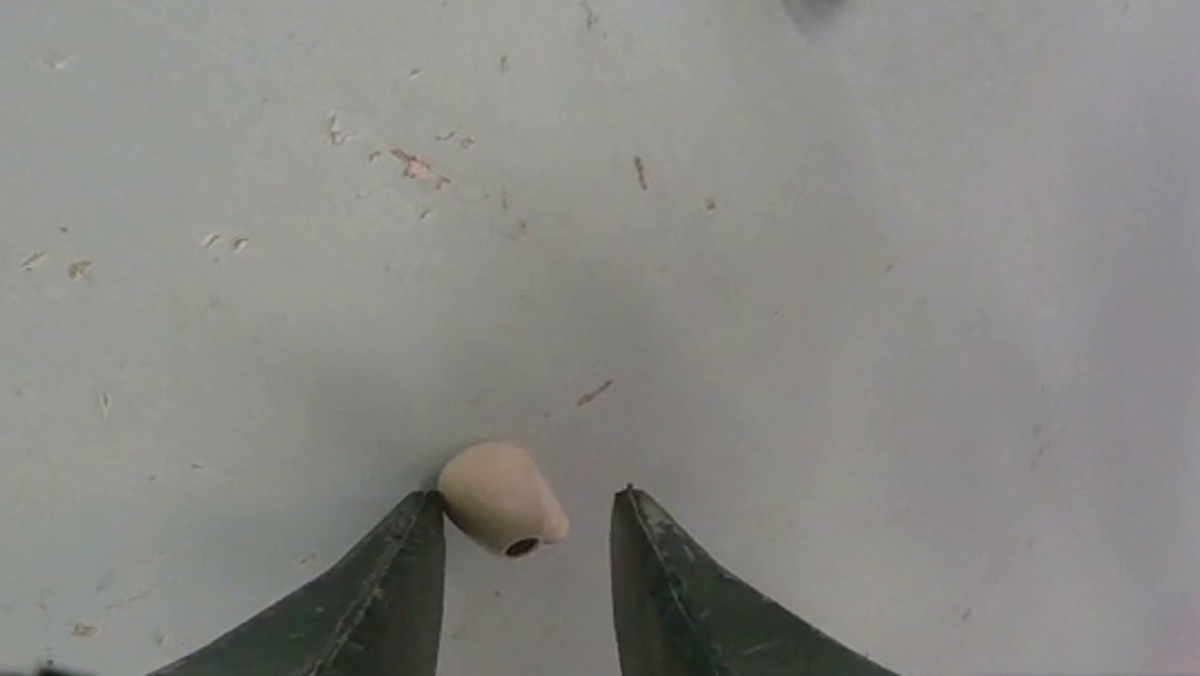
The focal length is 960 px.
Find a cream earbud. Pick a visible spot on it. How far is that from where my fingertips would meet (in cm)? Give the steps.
Where the fingertips would meet: pixel (522, 507), depth ≈ 14.9 cm
Cream earbud: pixel (498, 496), depth ≈ 14.3 cm
Forward = object depth - fingertip depth = 14.3 - 14.9 = -0.6 cm
Right of the fingertips ≈ -0.4 cm
Down from the fingertips ≈ -0.2 cm
Distance = sqrt(forward^2 + right^2 + down^2) = sqrt((-0.6)^2 + (-0.4)^2 + (-0.2)^2) = 0.7 cm
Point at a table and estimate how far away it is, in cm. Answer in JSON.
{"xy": [18, 192], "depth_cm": 9.8}
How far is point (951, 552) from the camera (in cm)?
28.0
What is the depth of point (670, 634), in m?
0.088
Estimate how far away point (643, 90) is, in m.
0.138
